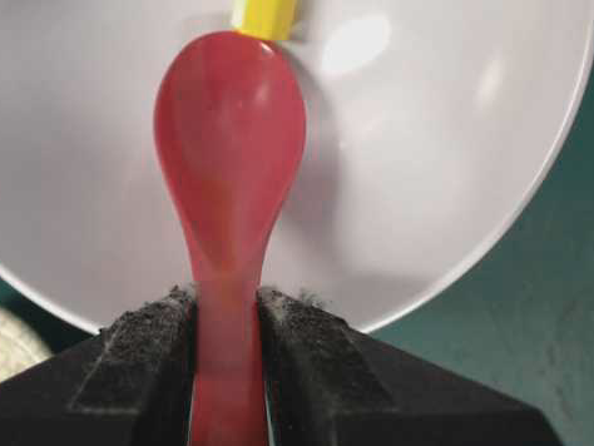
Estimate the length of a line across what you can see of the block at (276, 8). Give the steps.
Real size ≈ 1.9 cm
Opposite edges: (234, 0), (300, 14)
Size in pixels = √((300 − 234)² + (14 − 0)²) = 67 px
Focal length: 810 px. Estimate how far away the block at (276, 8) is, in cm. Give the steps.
Depth = focal length × real size ÷ size in pixels = 810 × 1.9 ÷ 67 = 23.0 cm
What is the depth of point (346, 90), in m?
0.222
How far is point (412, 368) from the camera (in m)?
0.103
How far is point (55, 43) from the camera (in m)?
0.225
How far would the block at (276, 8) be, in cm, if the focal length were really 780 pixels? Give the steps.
Depth = focal length × real size ÷ size in pixels = 780 × 1.9 ÷ 67 = 22.1 cm
